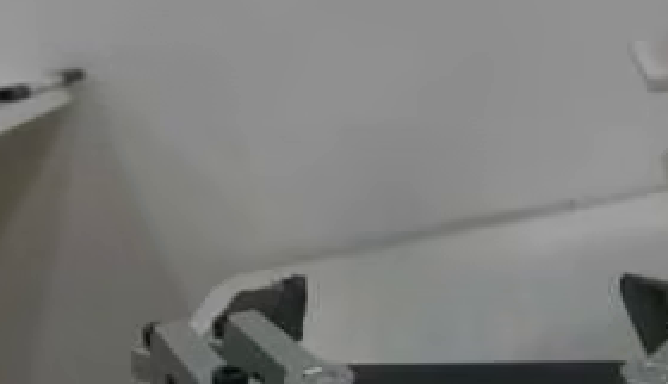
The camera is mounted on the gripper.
How much distance separates the camera from the spot at x=208, y=32? 70.1cm
Does the camera see the spot at x=225, y=273 at a greater distance than the spot at x=433, y=289? yes
What's the camera depth reading for the spot at x=206, y=10? 69.4cm
From this vantage point, how far off is the spot at x=103, y=63? 73.0cm
How far is the spot at x=134, y=82 from me, looking through this camera? 73.1cm
